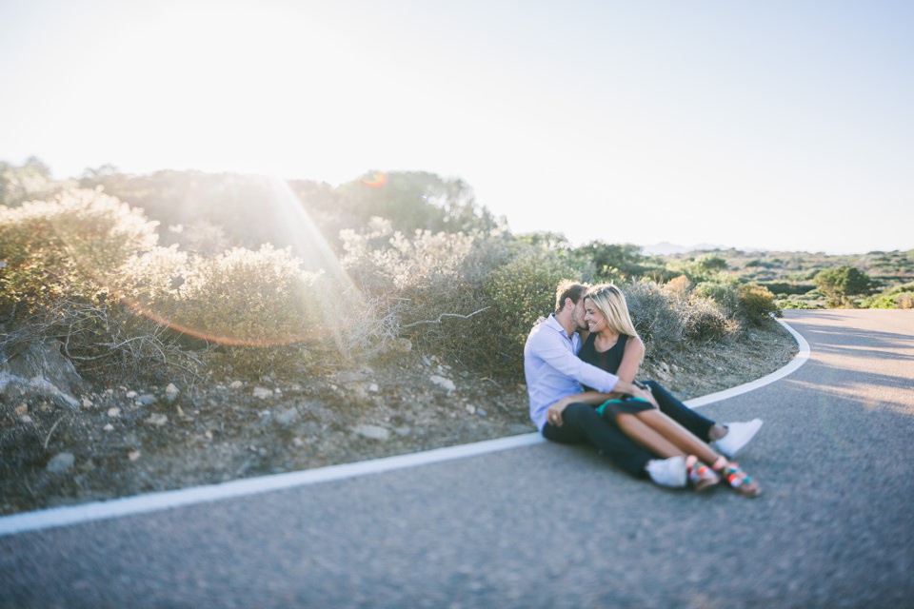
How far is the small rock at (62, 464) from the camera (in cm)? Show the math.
Edge pixels: (47, 462), (74, 462)
True span ~ 17.5 cm
Span in pixels = 74 - 47 = 27 px
Focal length ~ 450 px
Distance from the camera = focal length * true span / span in pixels = 450 * 17.5 / 27 = 291.7 cm
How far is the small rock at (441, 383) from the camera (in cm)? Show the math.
Edge pixels: (430, 375), (455, 389)
True span ~ 29.9 cm
Span in pixels = sqrt((455 - 430)**2 + (389 - 375)**2) = 29 px
Distance from the camera = focal length * true span / span in pixels = 450 * 29.9 / 29 = 464.0 cm
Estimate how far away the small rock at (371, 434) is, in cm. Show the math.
Edge pixels: (354, 428), (389, 435)
True span ~ 28.9 cm
Span in pixels = sqrt((389 - 354)**2 + (435 - 428)**2) = 36 px
Distance from the camera = focal length * true span / span in pixels = 450 * 28.9 / 36 = 361.2 cm
